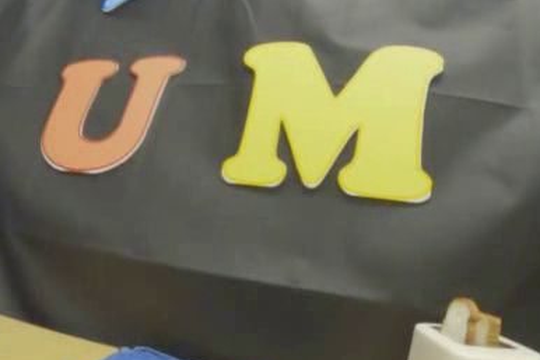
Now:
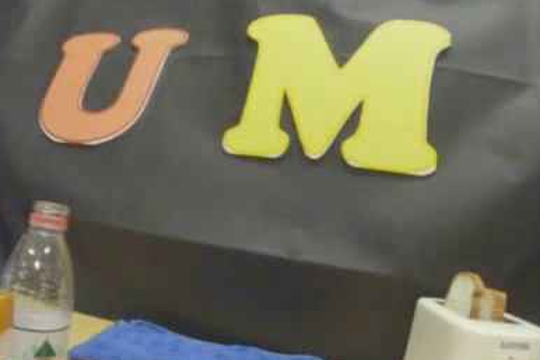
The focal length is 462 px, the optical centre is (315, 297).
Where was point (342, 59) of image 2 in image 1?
[337, 87]
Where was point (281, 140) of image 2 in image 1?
[279, 169]
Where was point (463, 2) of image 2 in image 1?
[456, 25]
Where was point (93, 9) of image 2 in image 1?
[91, 34]
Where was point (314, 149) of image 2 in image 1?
[310, 177]
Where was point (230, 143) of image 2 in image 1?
[228, 172]
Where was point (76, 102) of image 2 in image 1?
[77, 130]
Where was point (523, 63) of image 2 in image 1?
[516, 86]
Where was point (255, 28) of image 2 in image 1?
[251, 56]
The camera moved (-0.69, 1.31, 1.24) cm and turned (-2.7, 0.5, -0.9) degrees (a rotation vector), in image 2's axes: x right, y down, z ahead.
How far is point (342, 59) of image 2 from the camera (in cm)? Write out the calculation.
In image 1: (337, 87)
Lens distortion: too large to triangulate
Depth ≈ 68.6 cm
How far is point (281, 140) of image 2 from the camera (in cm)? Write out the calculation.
In image 1: (279, 169)
Lens distortion: too large to triangulate
Depth ≈ 73.0 cm
